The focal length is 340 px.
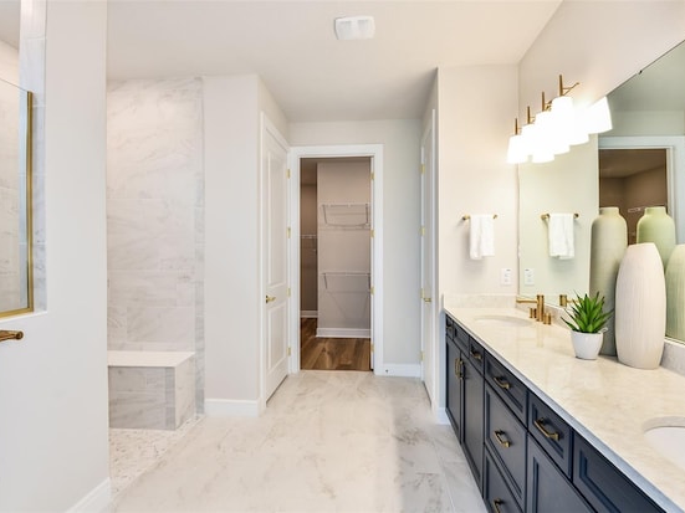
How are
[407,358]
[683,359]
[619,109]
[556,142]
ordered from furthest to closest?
[407,358], [556,142], [619,109], [683,359]

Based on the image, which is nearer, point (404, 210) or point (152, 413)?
point (152, 413)

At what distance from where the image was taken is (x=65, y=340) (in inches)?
58.6

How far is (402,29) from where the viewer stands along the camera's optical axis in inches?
83.4

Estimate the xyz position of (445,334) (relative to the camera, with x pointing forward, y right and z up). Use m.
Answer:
(2.54, 0.77, -0.58)

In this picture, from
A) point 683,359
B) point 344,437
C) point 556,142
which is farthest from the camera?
point 344,437

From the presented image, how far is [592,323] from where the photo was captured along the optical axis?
4.18 ft

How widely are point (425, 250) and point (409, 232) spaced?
0.45 meters

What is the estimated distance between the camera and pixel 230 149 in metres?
2.72

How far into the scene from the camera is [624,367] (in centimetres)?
122

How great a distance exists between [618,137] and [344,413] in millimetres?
2480

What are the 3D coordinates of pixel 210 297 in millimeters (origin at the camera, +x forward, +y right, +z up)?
(2749, -1050, -328)

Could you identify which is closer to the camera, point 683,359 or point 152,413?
point 683,359

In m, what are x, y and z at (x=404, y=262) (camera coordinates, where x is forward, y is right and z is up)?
(3.57, 0.65, -0.07)

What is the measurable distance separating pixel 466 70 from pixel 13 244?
283cm

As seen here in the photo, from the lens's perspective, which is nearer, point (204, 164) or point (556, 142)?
point (556, 142)

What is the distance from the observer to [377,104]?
10.6ft

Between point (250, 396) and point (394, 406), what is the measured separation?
118 cm

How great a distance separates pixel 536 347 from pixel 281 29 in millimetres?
2286

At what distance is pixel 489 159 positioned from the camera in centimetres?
250

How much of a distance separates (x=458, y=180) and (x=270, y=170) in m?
1.58

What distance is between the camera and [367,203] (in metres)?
5.16

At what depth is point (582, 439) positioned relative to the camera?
84cm
